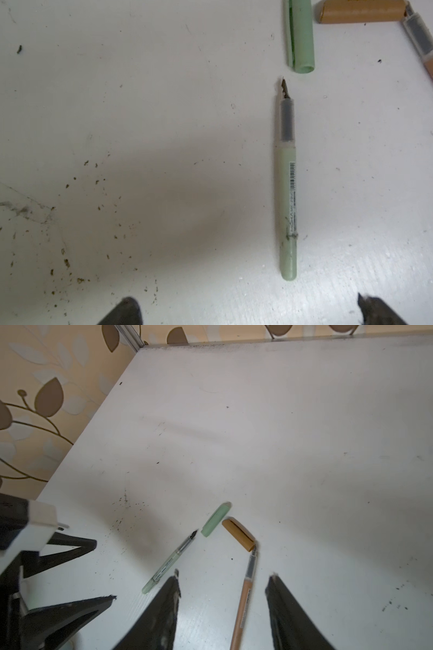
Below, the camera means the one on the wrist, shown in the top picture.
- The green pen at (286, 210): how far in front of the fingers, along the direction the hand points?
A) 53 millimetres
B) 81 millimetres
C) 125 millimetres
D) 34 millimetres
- B) 81 millimetres
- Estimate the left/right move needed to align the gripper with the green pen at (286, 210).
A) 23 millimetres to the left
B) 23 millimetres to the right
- B) 23 millimetres to the right
